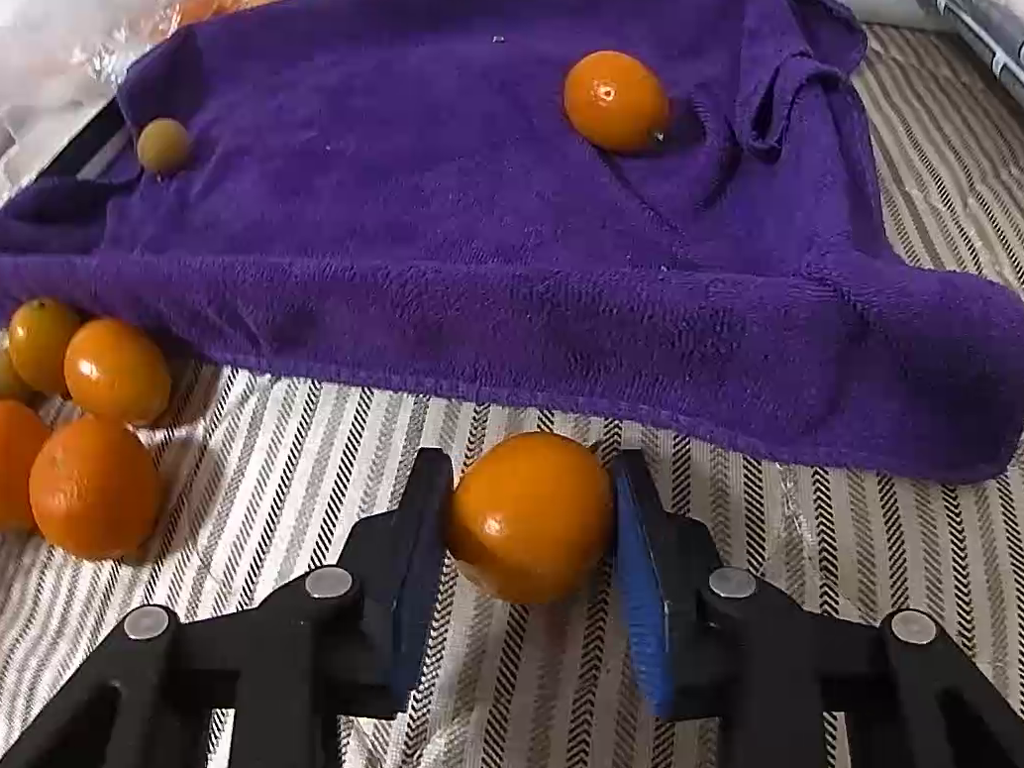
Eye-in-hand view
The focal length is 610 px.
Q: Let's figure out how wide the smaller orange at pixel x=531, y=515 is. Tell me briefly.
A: 2.8cm, roughly.
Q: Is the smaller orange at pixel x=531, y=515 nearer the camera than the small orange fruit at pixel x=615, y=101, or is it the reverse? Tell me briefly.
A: Pretty sure it's the smaller orange.
